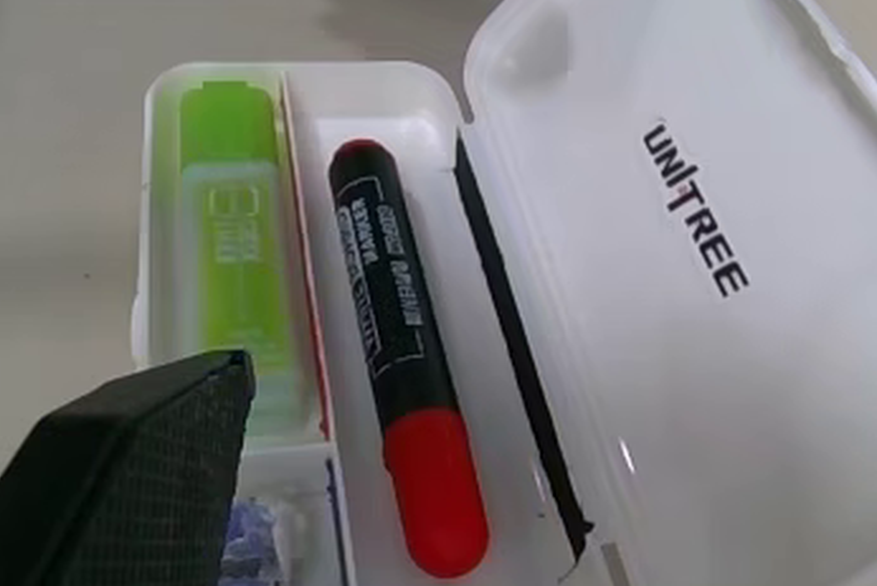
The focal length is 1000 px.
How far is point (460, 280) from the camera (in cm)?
26.9
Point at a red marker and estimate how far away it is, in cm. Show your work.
Position in the image: (404, 379)
Opposite edges: (368, 368), (442, 351)
Apparent size = √((442 − 368)² + (368 − 351)²) = 76 px
Physical size ≈ 1.7 cm
Depth = focal length × physical size / apparent size = 1000 × 1.7 / 76 = 22.4 cm
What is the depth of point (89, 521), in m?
0.066
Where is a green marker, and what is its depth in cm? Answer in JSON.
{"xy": [234, 254], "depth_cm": 24.2}
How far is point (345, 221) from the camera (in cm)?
26.2
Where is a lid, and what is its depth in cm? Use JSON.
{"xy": [759, 265], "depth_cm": 19.0}
